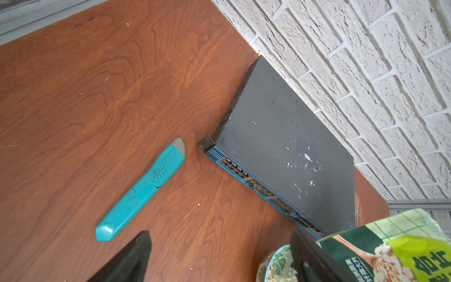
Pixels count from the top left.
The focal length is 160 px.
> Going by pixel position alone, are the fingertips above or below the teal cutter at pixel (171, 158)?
The fingertips appear below the teal cutter at pixel (171, 158) in the camera image.
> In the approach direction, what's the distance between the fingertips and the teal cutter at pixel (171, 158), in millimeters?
The teal cutter at pixel (171, 158): 150 mm.
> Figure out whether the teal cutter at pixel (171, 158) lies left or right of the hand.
Should be left.
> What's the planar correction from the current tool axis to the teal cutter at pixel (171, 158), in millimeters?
Go 79 mm to the left and 40 mm down.
